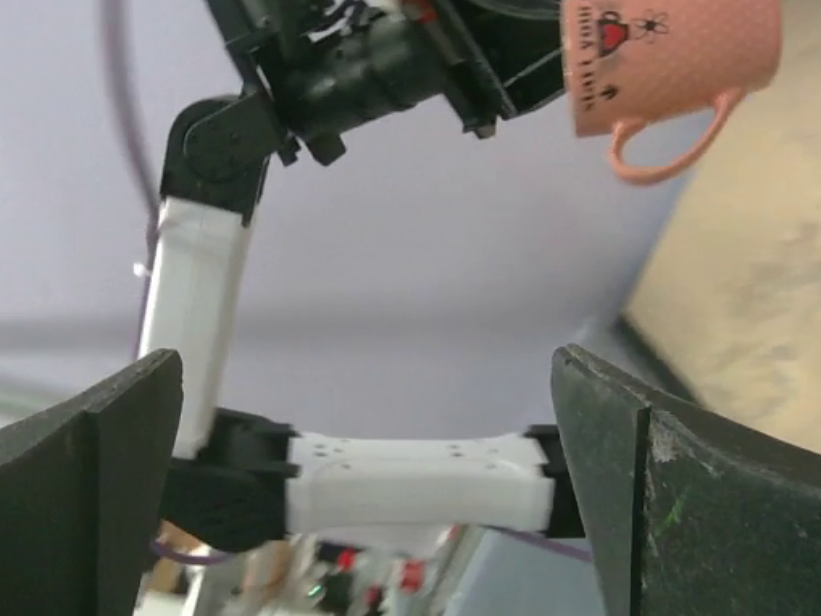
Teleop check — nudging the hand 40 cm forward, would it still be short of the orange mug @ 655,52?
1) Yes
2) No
2) No
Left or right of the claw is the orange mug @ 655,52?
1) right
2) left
1) right
